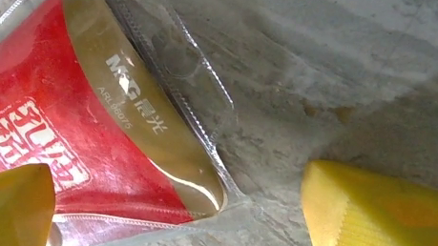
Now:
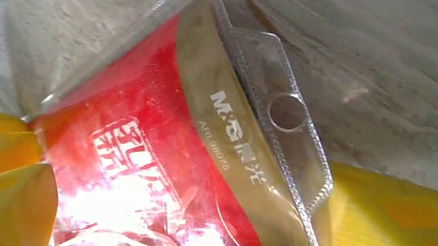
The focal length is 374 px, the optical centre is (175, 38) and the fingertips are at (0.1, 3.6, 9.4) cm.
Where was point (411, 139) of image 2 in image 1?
[259, 99]
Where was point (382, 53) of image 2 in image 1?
[228, 17]
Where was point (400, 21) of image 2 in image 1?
out of view
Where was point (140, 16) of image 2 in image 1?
out of view
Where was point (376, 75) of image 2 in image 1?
[225, 39]
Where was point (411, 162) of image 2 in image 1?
[261, 121]
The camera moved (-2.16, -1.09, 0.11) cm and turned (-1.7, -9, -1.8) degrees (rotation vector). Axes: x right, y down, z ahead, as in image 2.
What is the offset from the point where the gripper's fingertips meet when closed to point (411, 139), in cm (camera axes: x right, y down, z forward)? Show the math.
In image 1: (259, 99)
Lens distortion: small
Corrected for the turn = (259, 99) rotated by (1.7, 9, 1.8) degrees = (321, 94)
Shift in x = 321 - 411 = -90 px
Pixels from centre = 321 - 175 = 146 px
Depth = (focal length * move right - pixels from centre * move ahead) / shift = (374 * (-2.16) - 146 * 0.11) / (-90) = (-807.84 - 16.06) / (-90) = -823.9 / (-90) = 9.2 cm
Right of the camera = (x - centre x) * depth / focal length = (411 - 175) * 9.2 / 374 = 5.8 cm
Down from the camera = (y - centre y) * depth / focal length = (139 - 38) * 9.2 / 374 = 2.5 cm
Offset = (right, down, depth) - fingertips = (5.8, 2.5, 9.2) - (0.1, 3.6, 9.4) = (5.7, -1.1, -0.2) cm
If I closed now, would that point be between the fingertips? no
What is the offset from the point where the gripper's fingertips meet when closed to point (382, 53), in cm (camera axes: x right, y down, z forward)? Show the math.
In image 1: (228, 17)
Lens distortion: small
Corrected for the turn = (228, 17) rotated by (1.7, 9, 1.8) degrees = (291, 8)
Shift in x = 291 - 382 = -91 px
Pixels from centre = 291 - 175 = 116 px
Depth = (focal length * move right - pixels from centre * move ahead) / shift = (374 * (-2.16) - 116 * 0.11) / (-91) = (-807.84 - 12.76) / (-91) = -820.6 / (-91) = 9.0 cm
Right of the camera = (x - centre x) * depth / focal length = (382 - 175) * 9.0 / 374 = 5.0 cm
Down from the camera = (y - centre y) * depth / focal length = (53 - 38) * 9.0 / 374 = 0.4 cm
Offset = (right, down, depth) - fingertips = (5.0, 0.4, 9.0) - (0.1, 3.6, 9.4) = (4.9, -3.2, -0.4) cm
If I closed now, would that point be between the fingertips? no
